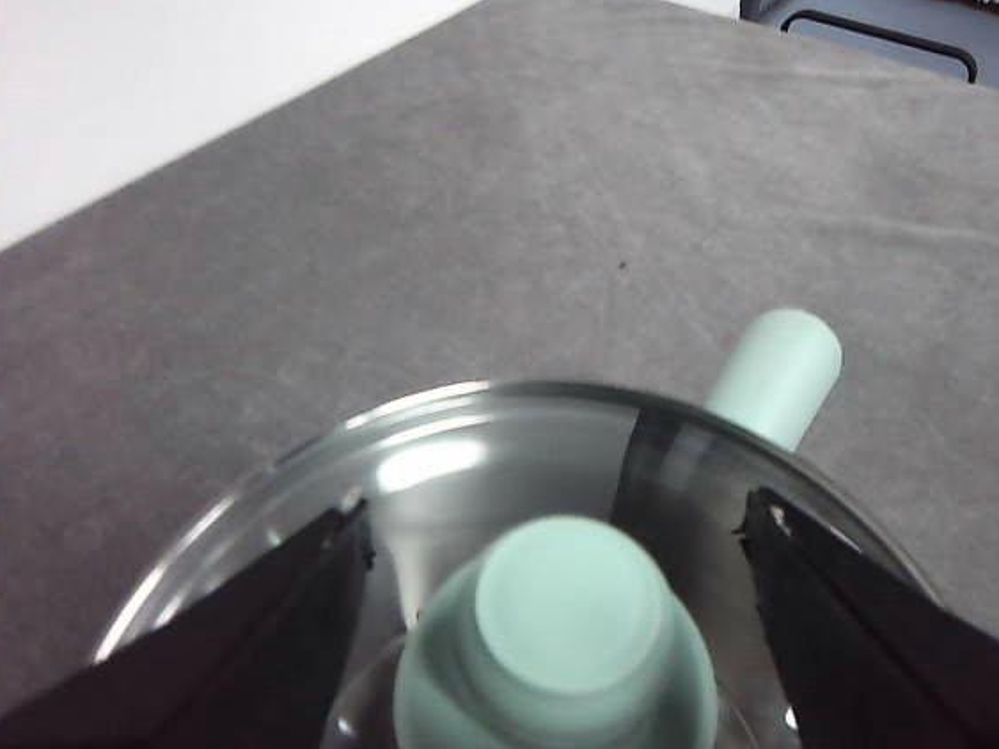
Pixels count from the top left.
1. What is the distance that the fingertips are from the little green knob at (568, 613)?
approx. 1.7 cm
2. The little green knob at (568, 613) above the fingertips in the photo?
no
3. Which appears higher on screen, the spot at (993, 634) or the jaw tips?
the jaw tips
